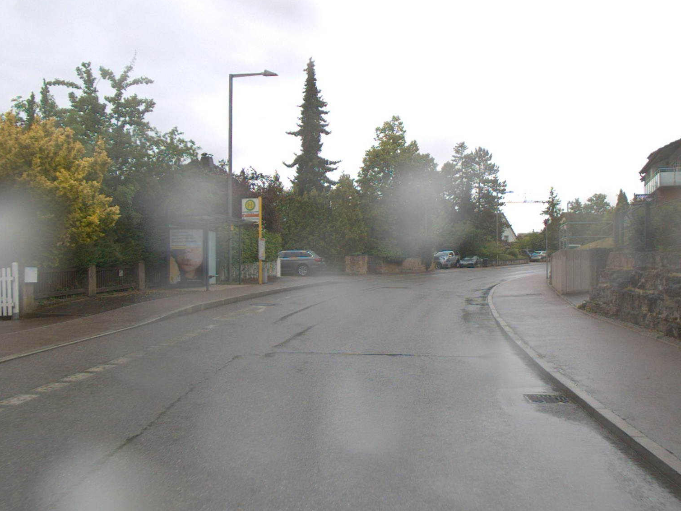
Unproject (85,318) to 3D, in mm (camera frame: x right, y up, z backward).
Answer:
(-5373, -1266, -15500)

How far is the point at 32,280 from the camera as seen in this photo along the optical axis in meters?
16.4

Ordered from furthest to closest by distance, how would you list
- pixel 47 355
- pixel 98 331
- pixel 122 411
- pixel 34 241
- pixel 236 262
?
pixel 236 262 → pixel 34 241 → pixel 98 331 → pixel 47 355 → pixel 122 411

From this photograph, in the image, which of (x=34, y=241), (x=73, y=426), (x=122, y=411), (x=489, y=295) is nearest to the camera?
(x=73, y=426)

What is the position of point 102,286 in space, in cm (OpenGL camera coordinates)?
(-669, -84, -2065)

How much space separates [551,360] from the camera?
1007cm

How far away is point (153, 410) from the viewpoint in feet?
23.5

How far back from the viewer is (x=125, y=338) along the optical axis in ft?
41.4

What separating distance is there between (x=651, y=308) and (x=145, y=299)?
12.3m

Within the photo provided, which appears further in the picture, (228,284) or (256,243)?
(256,243)

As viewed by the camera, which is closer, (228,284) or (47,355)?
(47,355)

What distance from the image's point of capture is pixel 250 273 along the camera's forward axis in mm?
32652

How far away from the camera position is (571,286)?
24.8 meters

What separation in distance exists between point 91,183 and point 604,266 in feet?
40.9

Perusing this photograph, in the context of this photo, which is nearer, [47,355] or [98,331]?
[47,355]

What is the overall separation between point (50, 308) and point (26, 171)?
10.4ft

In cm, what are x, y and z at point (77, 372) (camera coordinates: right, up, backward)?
(-327, -138, -915)

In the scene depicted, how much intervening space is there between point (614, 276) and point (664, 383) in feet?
28.4

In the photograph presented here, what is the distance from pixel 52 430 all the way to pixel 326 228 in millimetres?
41620

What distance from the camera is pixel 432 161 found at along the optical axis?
53.4 metres

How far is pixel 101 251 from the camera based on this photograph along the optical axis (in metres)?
19.9

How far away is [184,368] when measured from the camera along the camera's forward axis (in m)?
9.83

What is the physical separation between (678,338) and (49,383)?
369 inches
